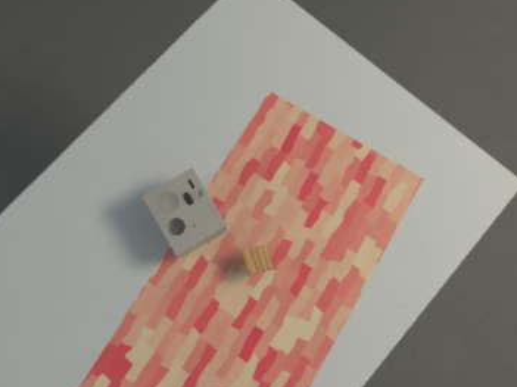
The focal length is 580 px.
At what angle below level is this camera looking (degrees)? 76°
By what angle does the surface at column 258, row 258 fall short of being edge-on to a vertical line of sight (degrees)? 90°
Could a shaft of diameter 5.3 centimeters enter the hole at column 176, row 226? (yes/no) no
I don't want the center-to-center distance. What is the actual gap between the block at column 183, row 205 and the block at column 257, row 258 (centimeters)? 4.6 centimeters
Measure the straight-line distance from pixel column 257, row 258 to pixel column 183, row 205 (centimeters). 15.0 centimeters
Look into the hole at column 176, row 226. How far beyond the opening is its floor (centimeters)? 2.0 centimeters
